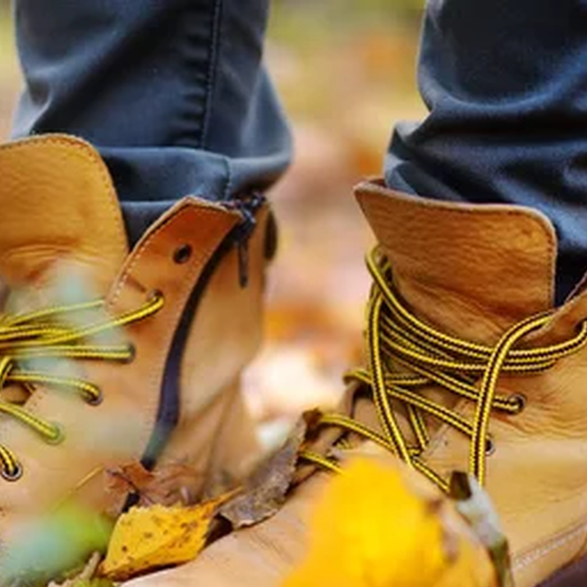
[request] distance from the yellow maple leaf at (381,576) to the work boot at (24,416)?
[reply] 25.1 cm
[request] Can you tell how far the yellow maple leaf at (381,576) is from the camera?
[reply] 72.0 cm
